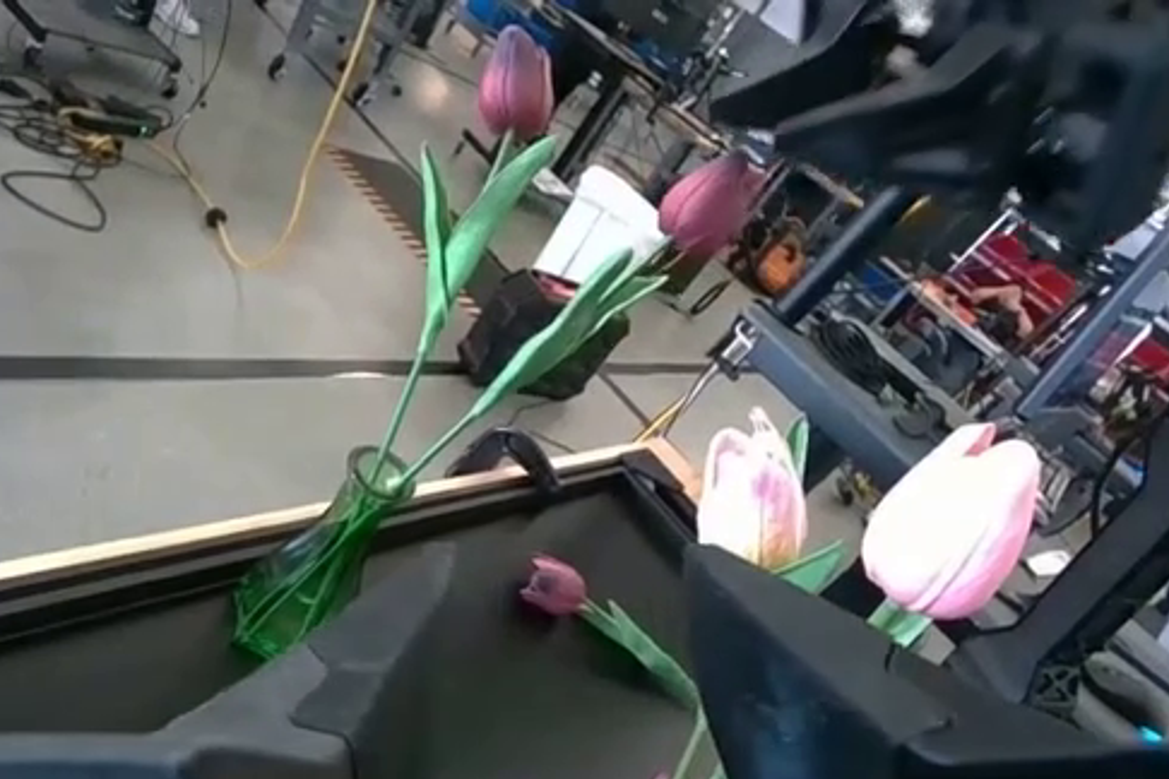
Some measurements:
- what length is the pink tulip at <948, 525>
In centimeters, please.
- I'd guess 4.5 centimeters.
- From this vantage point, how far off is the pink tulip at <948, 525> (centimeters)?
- I'd say 17.5 centimeters.
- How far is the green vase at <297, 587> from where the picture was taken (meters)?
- Approximately 0.408 meters.
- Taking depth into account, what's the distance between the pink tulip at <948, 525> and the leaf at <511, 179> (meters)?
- About 0.244 meters apart.
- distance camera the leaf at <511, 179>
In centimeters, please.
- It's 35.1 centimeters away.
